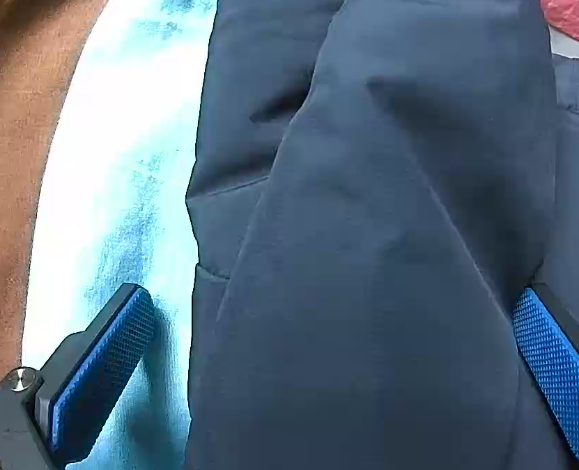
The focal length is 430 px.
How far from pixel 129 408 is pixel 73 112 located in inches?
3.48

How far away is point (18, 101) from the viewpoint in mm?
112

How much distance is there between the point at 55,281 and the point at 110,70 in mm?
67

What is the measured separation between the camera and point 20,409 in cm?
6.5

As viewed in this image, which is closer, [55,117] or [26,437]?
[26,437]

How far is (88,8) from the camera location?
122 millimetres

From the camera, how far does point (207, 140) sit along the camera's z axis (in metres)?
0.118

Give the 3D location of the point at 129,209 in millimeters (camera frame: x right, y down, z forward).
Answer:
(-47, -6, 119)

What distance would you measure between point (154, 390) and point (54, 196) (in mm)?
62

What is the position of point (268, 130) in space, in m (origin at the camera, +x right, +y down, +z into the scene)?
(-0.006, -0.029, 0.116)

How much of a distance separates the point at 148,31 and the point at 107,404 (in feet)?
0.371

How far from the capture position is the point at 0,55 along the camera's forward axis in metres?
0.108

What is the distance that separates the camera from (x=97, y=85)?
120mm

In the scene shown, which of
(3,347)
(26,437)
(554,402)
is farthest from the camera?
(3,347)

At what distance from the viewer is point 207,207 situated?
117 mm

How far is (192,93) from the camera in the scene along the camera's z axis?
0.128 m

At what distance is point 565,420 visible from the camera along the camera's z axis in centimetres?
7.4

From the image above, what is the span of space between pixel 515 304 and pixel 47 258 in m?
0.135

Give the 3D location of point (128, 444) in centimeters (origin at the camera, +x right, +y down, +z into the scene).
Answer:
(-4.5, 5.9, 10.3)

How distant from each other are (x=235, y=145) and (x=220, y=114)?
11 millimetres

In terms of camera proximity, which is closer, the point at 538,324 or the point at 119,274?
the point at 538,324

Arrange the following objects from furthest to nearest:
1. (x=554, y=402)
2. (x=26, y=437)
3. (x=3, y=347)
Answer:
(x=3, y=347)
(x=554, y=402)
(x=26, y=437)
